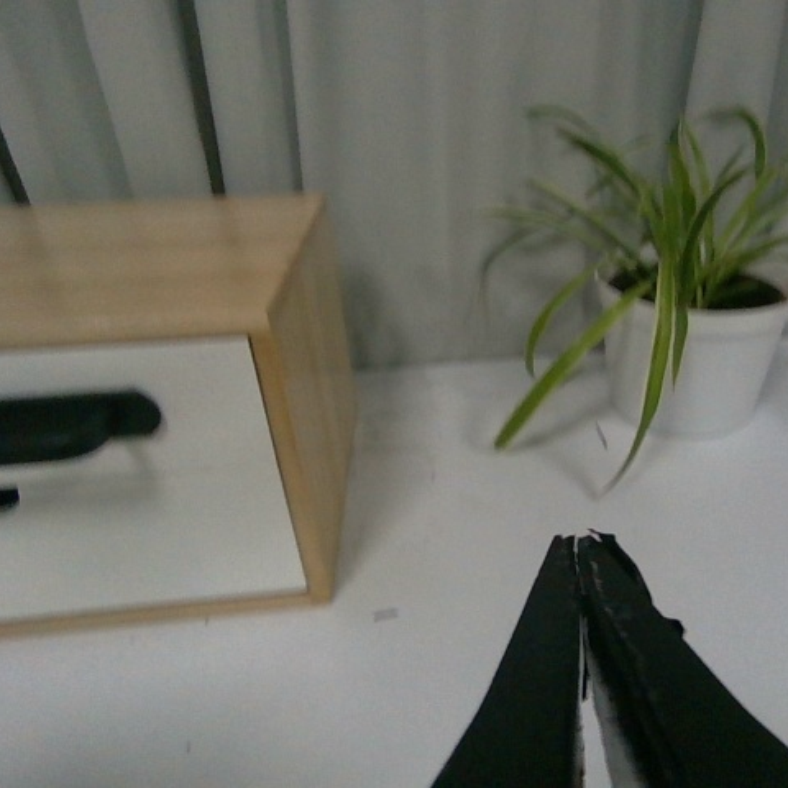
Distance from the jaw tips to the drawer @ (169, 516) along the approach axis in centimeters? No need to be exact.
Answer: 22 centimetres
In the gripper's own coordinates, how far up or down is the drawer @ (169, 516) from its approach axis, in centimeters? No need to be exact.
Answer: 18 centimetres down
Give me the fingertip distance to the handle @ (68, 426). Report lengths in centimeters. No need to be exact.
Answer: 30 centimetres
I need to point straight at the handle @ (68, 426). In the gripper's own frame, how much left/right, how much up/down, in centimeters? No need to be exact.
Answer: 22 centimetres left; 10 centimetres down
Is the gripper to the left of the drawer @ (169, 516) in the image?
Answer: No
